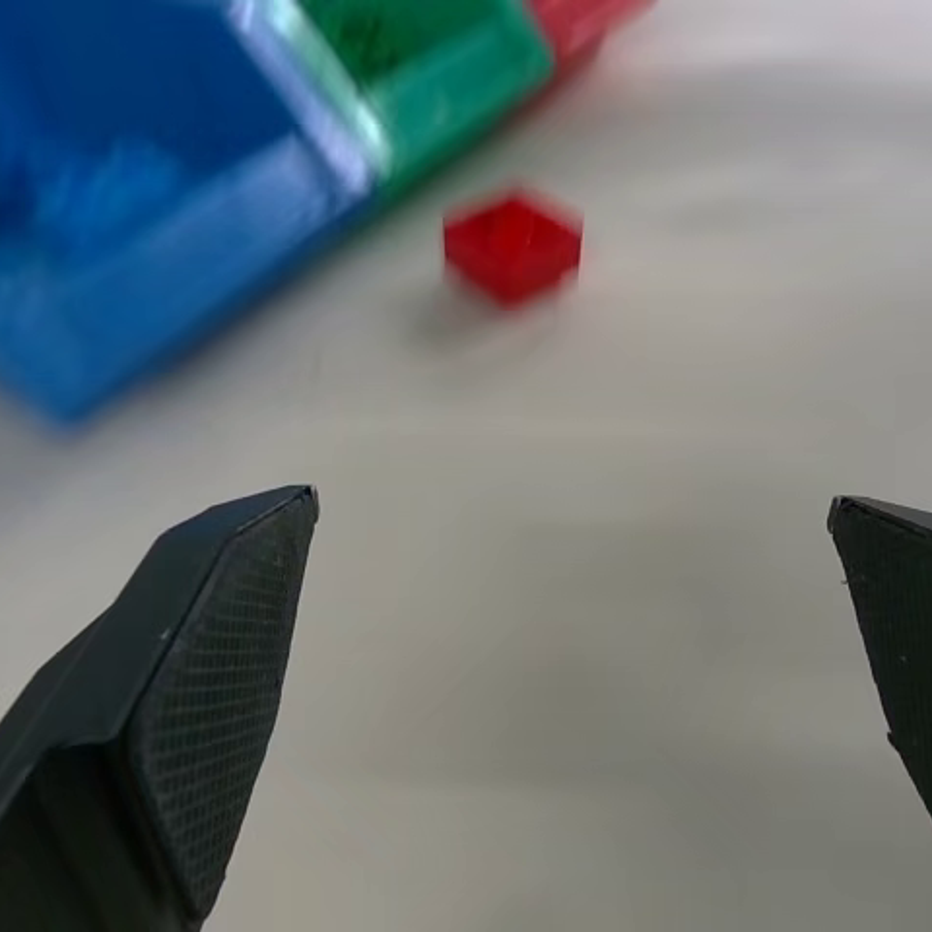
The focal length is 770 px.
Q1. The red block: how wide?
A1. The red block: about 41 mm.

